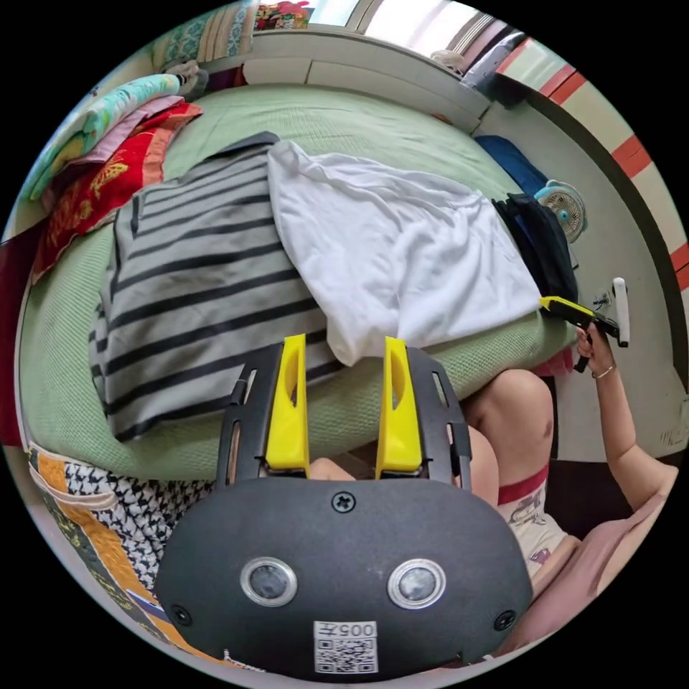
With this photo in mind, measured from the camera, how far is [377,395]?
0.294 meters

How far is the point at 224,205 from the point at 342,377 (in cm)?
29.8

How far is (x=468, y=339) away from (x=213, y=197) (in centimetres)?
50.0

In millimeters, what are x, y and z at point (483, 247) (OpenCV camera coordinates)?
(365, -271, 428)

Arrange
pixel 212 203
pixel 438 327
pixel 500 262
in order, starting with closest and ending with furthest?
pixel 212 203
pixel 438 327
pixel 500 262

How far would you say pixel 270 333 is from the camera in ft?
0.768

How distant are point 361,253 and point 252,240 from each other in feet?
0.517

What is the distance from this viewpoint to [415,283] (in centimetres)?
33.8

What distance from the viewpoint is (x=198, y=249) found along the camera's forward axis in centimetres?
18.7

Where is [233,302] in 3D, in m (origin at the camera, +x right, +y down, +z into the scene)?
(-0.137, -0.056, 0.217)

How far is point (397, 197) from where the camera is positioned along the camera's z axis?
0.367 m

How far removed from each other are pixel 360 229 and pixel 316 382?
25.5 cm

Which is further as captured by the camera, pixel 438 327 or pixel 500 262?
pixel 500 262

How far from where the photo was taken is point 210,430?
216mm

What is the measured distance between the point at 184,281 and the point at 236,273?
65 millimetres

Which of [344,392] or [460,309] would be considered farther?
[460,309]

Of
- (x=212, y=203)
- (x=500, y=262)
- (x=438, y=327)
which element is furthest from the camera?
(x=500, y=262)

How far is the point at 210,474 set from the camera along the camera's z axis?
0.731 feet

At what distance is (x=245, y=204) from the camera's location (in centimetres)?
21.6

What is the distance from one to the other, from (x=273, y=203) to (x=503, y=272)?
566mm

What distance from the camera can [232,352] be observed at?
216 millimetres

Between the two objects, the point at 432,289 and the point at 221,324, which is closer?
the point at 221,324

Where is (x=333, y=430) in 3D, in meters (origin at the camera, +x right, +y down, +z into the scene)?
(-0.020, 0.118, 0.276)
